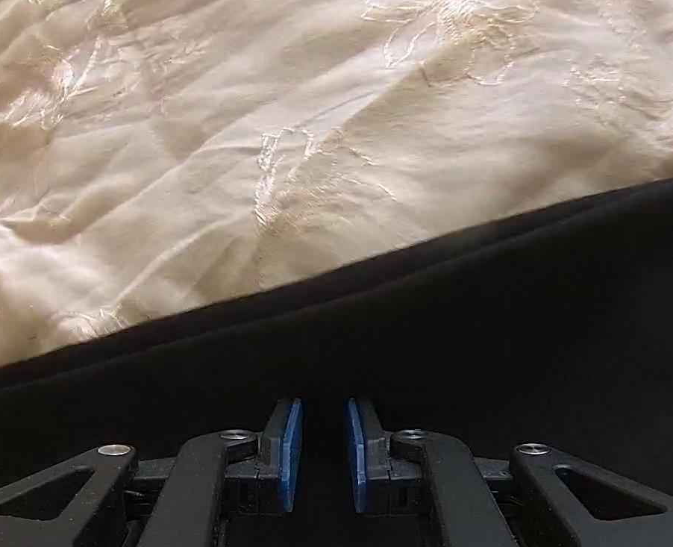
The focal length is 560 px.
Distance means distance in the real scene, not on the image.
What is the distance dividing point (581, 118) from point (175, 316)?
0.156m

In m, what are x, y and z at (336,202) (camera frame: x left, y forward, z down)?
(0.000, 0.181, -0.023)

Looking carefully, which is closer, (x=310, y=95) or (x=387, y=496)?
(x=387, y=496)

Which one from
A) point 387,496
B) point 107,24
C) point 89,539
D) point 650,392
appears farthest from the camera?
point 107,24

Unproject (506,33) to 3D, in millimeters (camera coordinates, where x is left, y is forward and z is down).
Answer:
(-67, 198, -95)

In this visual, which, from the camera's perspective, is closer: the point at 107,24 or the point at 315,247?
the point at 315,247

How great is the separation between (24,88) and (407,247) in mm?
196

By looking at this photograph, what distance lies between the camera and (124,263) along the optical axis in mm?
186

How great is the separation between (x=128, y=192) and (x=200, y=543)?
0.160m

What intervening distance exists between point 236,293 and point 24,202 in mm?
106

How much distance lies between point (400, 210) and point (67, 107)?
0.500ft

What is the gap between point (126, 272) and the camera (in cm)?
18.5

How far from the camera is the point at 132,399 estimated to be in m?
0.161

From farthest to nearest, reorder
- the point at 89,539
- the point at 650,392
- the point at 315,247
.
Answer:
the point at 315,247 > the point at 650,392 > the point at 89,539

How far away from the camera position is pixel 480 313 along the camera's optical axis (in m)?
0.144

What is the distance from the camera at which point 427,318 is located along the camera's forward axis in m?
0.146

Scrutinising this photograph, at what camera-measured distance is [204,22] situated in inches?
8.65

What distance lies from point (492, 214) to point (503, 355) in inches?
1.99

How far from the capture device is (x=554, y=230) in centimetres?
15.3

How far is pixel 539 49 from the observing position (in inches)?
7.64

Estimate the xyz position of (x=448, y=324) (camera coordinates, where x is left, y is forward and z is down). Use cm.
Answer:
(-3.0, 14.5, 1.4)

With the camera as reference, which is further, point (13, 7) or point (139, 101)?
point (13, 7)

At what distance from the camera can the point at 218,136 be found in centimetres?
19.9
